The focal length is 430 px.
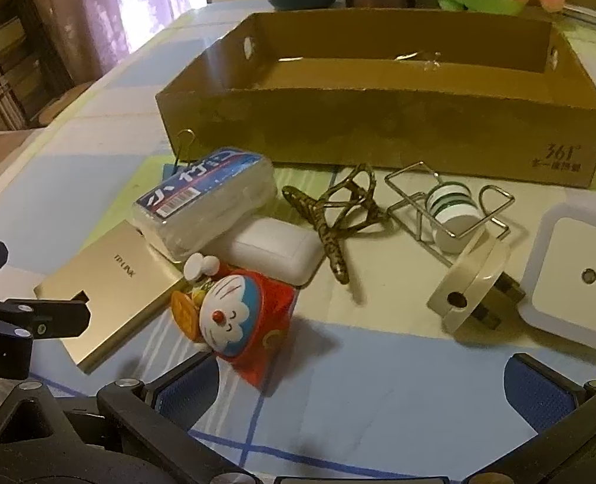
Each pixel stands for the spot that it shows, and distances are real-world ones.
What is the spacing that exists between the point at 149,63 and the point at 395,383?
0.56 meters

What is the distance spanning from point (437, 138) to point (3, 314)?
276mm

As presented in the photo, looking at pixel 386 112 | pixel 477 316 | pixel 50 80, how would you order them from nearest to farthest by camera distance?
pixel 477 316, pixel 386 112, pixel 50 80

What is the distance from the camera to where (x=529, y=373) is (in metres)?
0.11

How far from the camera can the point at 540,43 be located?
0.39 metres

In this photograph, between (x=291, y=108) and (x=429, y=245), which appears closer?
(x=429, y=245)

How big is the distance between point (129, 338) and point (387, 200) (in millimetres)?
191

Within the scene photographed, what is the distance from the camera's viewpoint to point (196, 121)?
0.34 metres

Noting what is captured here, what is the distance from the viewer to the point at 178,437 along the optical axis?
72 millimetres

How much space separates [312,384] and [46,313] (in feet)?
0.45

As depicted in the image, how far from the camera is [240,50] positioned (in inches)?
17.66

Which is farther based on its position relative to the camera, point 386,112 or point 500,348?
point 386,112

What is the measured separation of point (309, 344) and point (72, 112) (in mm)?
464

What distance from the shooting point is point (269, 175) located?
281mm

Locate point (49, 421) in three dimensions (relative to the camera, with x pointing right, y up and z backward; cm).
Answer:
(-4.9, -3.3, -7.0)

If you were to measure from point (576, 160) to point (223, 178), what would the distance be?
0.24 m

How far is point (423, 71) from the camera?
0.43 metres

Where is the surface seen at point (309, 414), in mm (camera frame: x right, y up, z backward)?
(4, -82, -200)

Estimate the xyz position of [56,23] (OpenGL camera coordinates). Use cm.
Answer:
(-127.0, 109.2, -180.6)

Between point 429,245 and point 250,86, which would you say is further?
point 250,86

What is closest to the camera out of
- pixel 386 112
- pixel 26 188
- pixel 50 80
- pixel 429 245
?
pixel 429 245

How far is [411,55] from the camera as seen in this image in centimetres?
45.1

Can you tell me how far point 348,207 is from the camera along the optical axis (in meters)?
0.29
